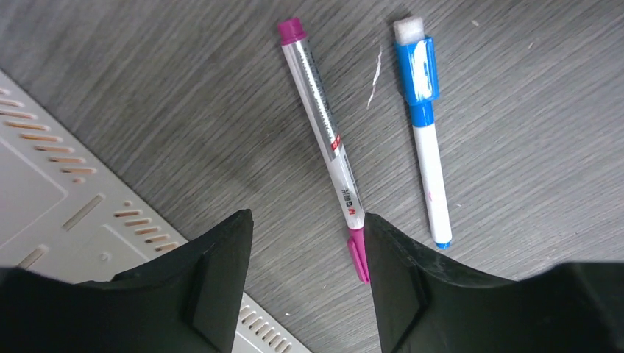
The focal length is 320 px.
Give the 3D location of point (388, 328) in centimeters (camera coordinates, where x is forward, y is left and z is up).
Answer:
(10.2, -2.5, -4.9)

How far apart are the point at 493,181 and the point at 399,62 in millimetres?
80

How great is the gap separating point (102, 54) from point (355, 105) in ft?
0.358

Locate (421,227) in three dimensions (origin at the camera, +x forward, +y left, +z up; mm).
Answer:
(171, -59, -27)

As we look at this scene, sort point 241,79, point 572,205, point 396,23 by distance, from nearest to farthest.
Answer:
1. point 396,23
2. point 241,79
3. point 572,205

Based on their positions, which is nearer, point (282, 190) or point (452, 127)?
point (452, 127)

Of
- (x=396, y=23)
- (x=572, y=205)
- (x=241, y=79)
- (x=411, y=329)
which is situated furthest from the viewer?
(x=572, y=205)

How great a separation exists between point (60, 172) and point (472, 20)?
18.1 cm

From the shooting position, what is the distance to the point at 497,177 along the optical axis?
0.154 metres

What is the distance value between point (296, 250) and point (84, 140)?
4.77 inches

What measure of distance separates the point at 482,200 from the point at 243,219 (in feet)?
0.391

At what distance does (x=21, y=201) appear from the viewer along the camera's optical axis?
12.0cm

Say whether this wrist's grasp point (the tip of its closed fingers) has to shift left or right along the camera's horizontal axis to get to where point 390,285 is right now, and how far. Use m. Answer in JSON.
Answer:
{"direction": "right", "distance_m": 0.028}

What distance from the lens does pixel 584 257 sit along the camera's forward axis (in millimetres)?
177

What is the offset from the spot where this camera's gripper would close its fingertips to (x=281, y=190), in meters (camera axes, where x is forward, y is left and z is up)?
(0.014, 0.012, 0.011)

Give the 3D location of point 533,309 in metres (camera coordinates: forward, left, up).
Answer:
(0.041, -0.029, -0.017)

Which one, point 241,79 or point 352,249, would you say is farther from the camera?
point 352,249

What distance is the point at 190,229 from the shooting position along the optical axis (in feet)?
0.584

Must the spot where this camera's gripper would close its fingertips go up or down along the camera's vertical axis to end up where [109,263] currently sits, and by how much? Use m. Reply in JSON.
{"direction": "down", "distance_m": 0.019}

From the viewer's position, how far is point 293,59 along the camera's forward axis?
0.406ft

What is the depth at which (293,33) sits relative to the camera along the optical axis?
12.0 cm

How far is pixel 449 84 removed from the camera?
0.133 m

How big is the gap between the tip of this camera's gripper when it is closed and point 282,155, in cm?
3.1

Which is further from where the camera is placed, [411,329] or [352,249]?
[352,249]

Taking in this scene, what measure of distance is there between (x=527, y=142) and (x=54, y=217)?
0.676ft

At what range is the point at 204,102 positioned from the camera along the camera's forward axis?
0.462ft

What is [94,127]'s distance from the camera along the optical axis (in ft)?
0.489
